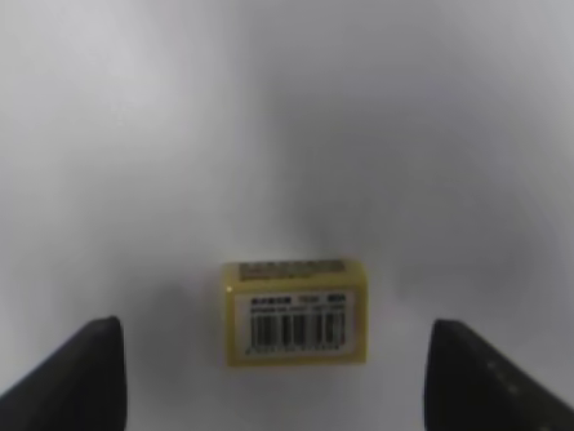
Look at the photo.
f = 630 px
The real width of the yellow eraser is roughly 3.1 cm.
